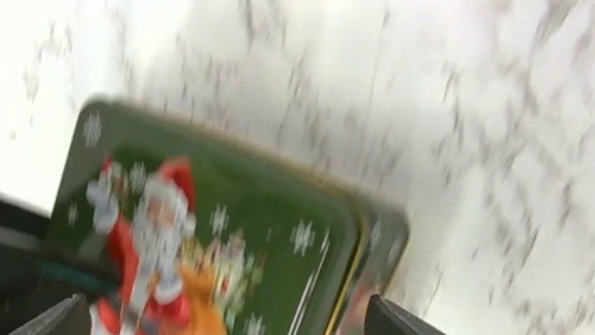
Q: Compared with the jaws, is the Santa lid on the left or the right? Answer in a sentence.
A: In this image, the Santa lid sits on the gripper's left.
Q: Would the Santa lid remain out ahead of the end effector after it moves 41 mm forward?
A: yes
